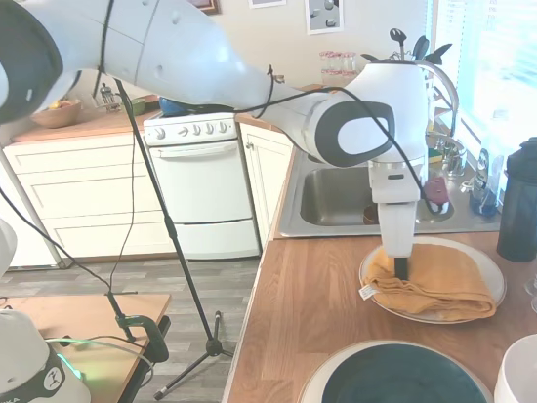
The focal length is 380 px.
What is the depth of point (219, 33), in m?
0.420
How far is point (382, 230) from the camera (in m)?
0.531
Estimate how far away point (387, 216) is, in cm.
52.4
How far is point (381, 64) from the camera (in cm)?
49.5
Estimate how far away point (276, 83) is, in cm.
55.7
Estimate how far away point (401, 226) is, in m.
0.520
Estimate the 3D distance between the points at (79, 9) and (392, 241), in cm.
44.0
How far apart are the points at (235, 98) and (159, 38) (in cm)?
15.6
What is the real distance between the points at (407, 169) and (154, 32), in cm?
35.5
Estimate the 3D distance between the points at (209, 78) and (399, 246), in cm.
32.5
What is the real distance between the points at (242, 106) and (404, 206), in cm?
26.8
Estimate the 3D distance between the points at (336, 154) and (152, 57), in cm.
23.8
